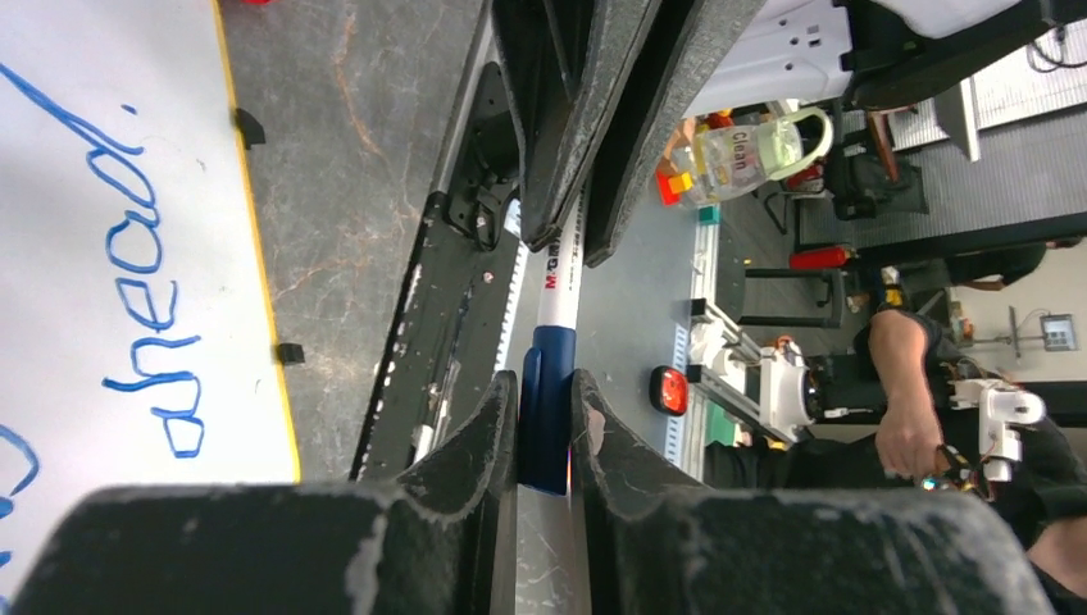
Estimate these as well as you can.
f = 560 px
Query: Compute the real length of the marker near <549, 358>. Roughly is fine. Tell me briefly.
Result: It measures roughly 60 mm.
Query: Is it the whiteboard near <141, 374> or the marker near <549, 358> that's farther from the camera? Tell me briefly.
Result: The whiteboard is farther.
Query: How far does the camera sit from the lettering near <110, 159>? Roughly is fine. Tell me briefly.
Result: It's about 241 mm away.
